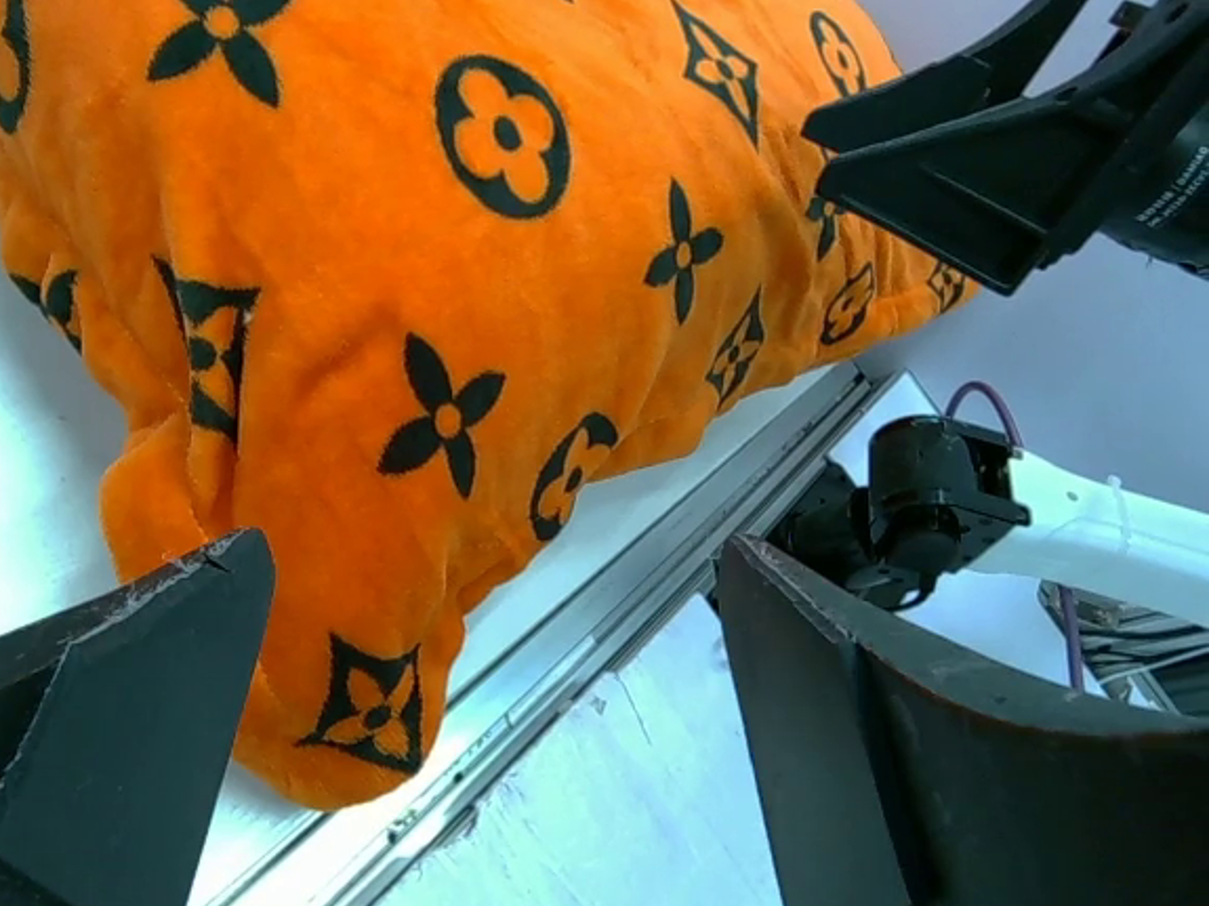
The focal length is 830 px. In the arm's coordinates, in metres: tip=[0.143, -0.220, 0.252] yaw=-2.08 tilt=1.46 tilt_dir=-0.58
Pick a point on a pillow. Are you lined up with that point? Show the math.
Pillow: at (417, 238)
Where the gripper would land if lowered vertically: (179, 769)
Offset right in the picture ≈ 0.005 m
Offset up in the picture ≈ 0.140 m
Picture right, in the arm's axes = (cos(yaw), sin(yaw)) = (cos(-2.08), sin(-2.08)) = (-0.487, -0.873)
Picture up, in the arm's axes = (-sin(yaw), cos(yaw)) = (0.873, -0.487)
Move = offset right · picture right + offset up · picture up = 0.005 · (-0.487, -0.873) + 0.140 · (0.873, -0.487) = (0.120, -0.073) m
Target = tip + move = (0.143, -0.220) + (0.120, -0.073) = (0.263, -0.293) m
Distance to move = √(0.120² + (-0.073)²) = 0.140 m
Lined up (within 0.02 m)? 0.140 ≥ 0.02, so no
